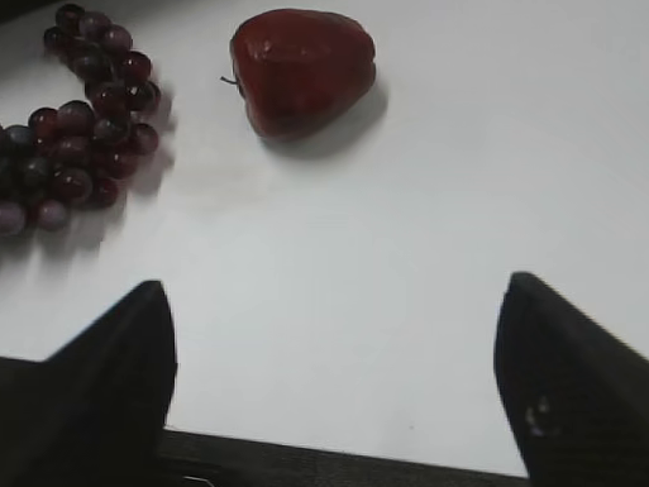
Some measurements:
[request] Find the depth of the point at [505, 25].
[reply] 0.393 meters
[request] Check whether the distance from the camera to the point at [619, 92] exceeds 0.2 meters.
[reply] yes
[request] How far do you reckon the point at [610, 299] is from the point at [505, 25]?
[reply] 0.184 meters
